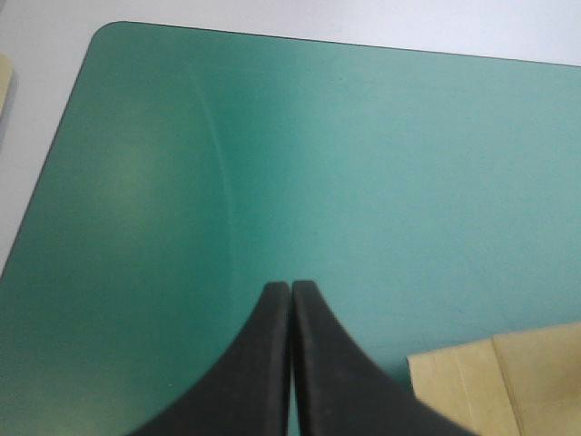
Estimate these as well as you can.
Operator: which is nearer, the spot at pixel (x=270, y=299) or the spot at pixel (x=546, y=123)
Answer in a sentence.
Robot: The spot at pixel (x=270, y=299) is closer to the camera.
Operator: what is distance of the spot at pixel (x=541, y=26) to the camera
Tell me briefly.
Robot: Approximately 56.9 centimetres.
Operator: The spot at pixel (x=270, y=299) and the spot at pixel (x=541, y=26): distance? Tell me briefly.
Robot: Roughly 61.3 centimetres.
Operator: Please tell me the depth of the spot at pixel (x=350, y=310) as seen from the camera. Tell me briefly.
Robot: Around 38.6 centimetres.
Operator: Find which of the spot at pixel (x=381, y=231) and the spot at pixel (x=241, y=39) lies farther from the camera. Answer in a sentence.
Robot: The spot at pixel (x=241, y=39) is farther.
